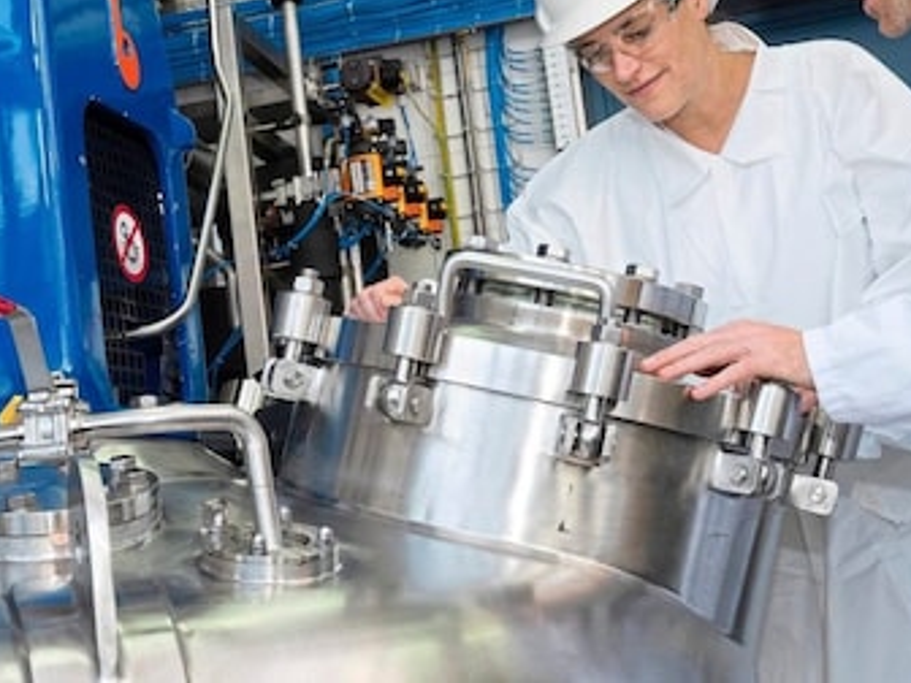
> What's your best estimate of how long the stainless steel vessel at <549, 426> is? (Unit: m)
0.54 m
> Distance of the stainless steel vessel at <549, 426> from the lens? (Unit: m)
1.96 m
> how far away is the safety glasses at <635, 25> from the stainless steel vessel at <549, 426>
(Unit: m)
0.84 m
> What's the range from the camera to the safety glasses at <635, 25>? (Unit: m)
2.67 m
